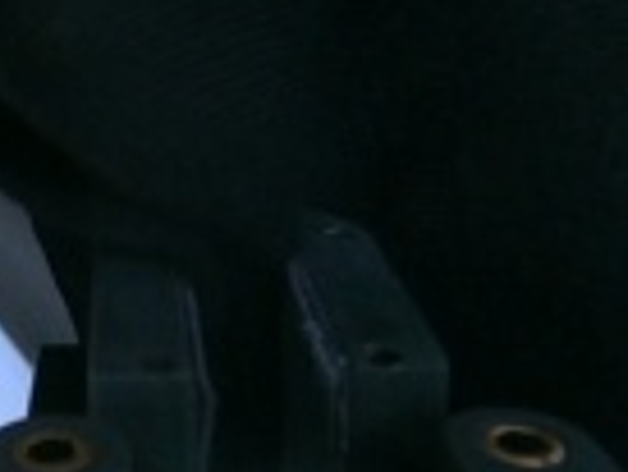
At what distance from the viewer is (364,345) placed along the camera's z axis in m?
0.080

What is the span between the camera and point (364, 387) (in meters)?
0.077

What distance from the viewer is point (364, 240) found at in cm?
9.9

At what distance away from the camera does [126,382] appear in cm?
7.5

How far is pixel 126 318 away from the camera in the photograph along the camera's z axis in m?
0.085

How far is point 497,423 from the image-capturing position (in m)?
0.077

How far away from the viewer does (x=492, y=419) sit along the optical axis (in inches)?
3.05

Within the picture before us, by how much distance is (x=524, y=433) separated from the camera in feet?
0.250
